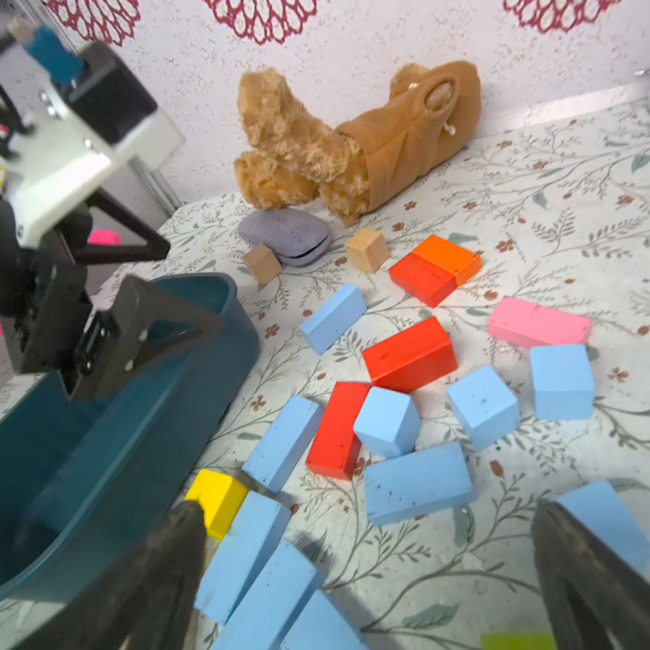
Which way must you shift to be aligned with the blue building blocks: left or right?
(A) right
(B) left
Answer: A
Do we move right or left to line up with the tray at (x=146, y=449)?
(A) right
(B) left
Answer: B
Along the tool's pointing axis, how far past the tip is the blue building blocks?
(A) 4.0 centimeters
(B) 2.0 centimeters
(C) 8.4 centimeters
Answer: C
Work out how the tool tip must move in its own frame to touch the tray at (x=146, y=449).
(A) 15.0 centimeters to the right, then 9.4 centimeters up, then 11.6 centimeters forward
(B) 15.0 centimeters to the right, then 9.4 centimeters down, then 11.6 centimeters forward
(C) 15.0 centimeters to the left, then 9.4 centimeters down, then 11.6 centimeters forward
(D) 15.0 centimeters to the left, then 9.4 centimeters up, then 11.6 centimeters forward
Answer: C
